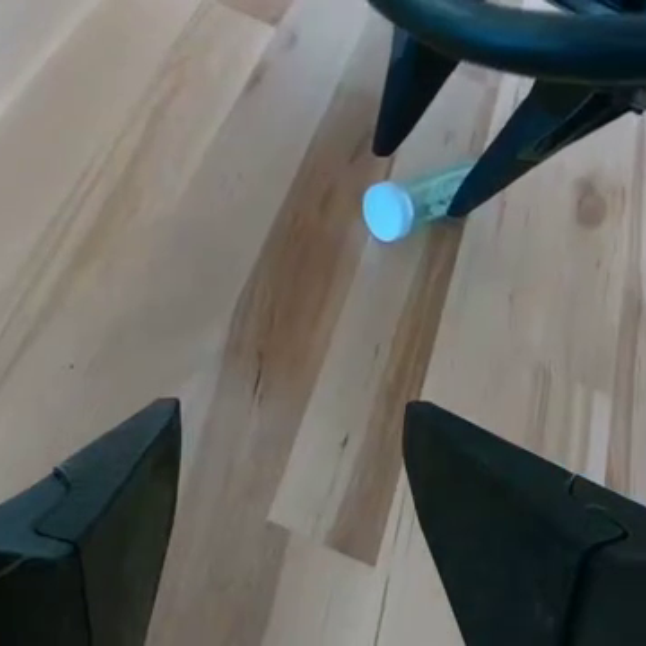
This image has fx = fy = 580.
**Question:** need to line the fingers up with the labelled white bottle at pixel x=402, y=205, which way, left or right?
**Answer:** I'm going with right.

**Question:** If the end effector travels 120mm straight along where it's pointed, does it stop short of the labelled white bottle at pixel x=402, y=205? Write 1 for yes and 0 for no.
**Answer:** 1

